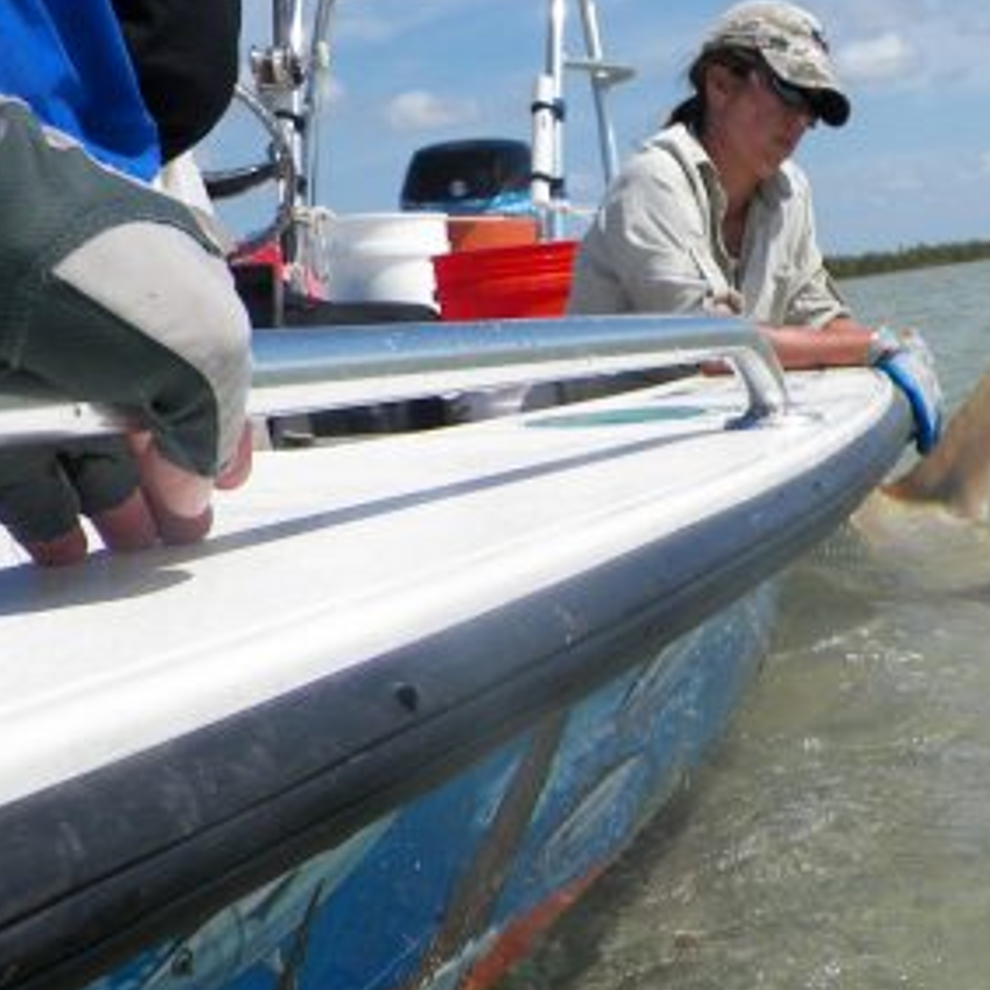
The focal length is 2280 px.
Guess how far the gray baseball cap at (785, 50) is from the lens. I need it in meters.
4.25
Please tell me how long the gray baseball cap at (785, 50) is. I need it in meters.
0.28
